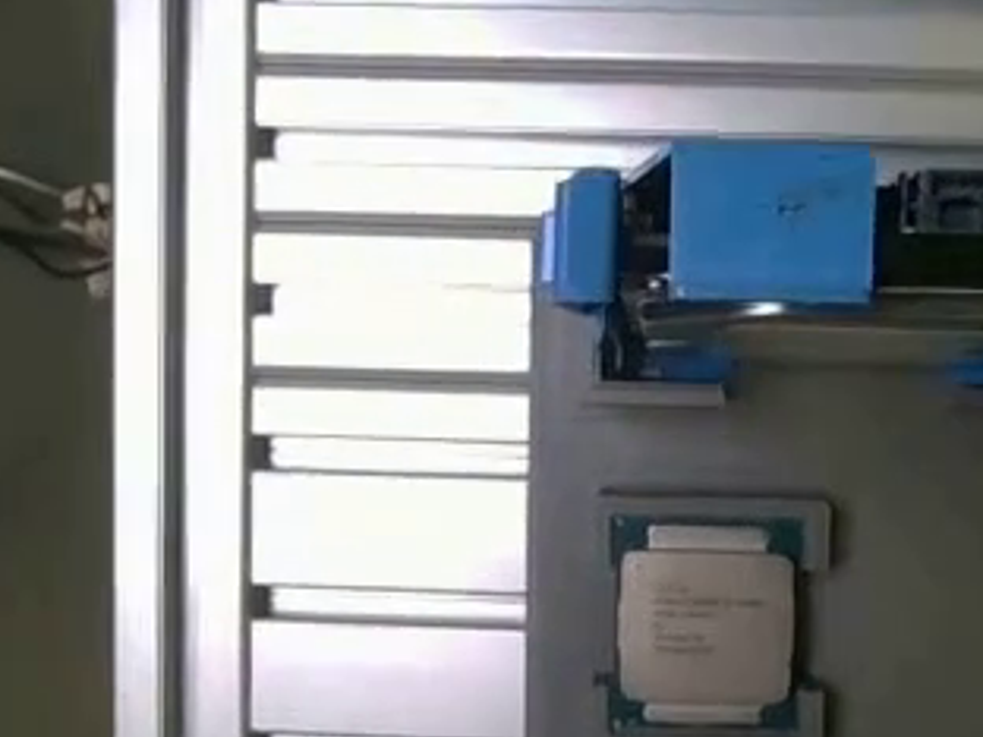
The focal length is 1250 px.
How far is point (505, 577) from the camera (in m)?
0.326
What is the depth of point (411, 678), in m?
0.329
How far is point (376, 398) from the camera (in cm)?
32.4
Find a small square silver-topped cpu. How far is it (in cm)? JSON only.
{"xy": [704, 615], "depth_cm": 30.4}
